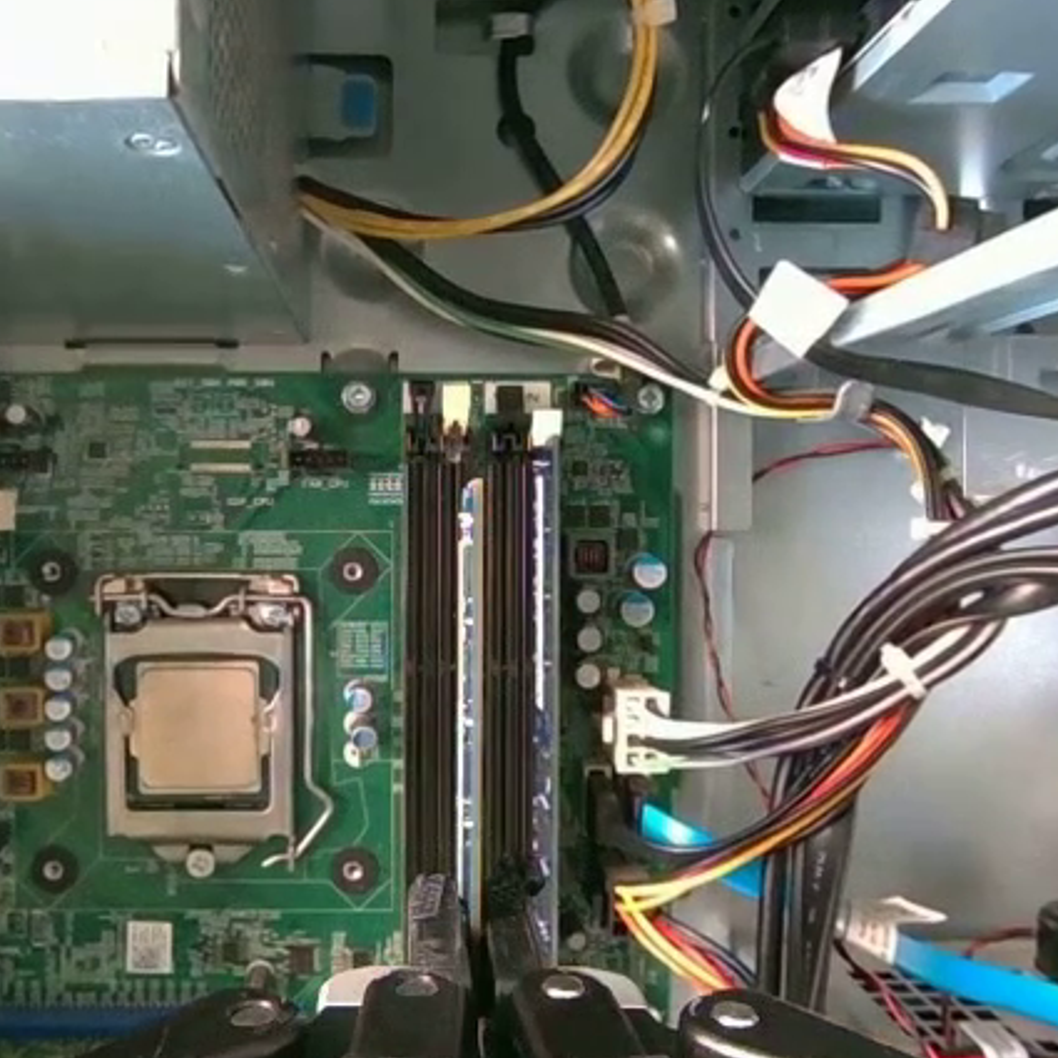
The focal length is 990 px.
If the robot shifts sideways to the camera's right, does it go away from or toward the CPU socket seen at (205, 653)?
Away from.
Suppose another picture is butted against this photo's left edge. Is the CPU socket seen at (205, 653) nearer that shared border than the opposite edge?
Yes.
